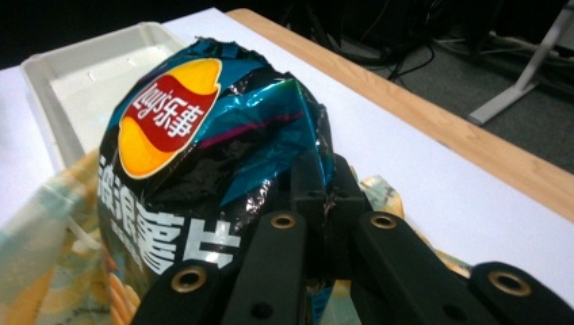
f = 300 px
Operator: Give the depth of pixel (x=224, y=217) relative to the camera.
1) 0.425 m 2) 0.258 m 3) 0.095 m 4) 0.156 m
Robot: 3
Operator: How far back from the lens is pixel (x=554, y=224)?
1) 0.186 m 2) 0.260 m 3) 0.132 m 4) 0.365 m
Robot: 2
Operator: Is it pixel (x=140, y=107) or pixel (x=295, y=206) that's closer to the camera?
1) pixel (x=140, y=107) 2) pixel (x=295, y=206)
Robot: 2
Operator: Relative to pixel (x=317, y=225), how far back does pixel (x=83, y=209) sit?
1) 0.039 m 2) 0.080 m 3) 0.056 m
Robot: 2
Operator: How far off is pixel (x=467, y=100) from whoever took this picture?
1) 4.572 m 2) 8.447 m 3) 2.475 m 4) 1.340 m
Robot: 4
